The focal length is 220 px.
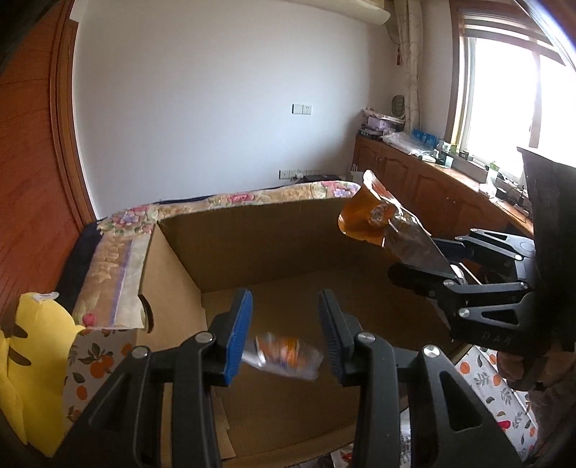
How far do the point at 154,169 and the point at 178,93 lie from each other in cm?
63.9

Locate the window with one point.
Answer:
(511, 90)

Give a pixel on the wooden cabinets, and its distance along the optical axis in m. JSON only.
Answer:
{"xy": [414, 176], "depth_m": 1.381}

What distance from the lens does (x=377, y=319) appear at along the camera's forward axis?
0.887 feet

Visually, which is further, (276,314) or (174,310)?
(276,314)

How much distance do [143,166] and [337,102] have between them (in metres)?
1.747

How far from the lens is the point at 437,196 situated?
1.212 meters

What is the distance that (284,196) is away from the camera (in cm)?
111.5

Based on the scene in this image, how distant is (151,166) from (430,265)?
1.899 meters

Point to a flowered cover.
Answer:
(230,202)

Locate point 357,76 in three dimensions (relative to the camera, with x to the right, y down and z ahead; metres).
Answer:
(0.651, -1.483, 1.546)

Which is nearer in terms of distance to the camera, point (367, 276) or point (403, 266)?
point (403, 266)

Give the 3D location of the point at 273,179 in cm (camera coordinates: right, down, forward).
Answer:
(-11.7, -53.2, 194.0)

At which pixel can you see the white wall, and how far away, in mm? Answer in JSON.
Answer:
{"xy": [216, 90], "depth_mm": 1329}

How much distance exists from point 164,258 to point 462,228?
4.901 ft

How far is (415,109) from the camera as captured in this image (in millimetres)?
1435

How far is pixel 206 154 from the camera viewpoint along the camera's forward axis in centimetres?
160.4

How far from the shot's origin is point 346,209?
0.147 metres

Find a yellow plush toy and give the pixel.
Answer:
[32, 364]

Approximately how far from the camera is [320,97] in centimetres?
160.2

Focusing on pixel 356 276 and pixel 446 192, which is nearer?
pixel 356 276

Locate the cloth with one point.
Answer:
(486, 382)

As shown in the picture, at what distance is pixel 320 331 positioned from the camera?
0.256 meters
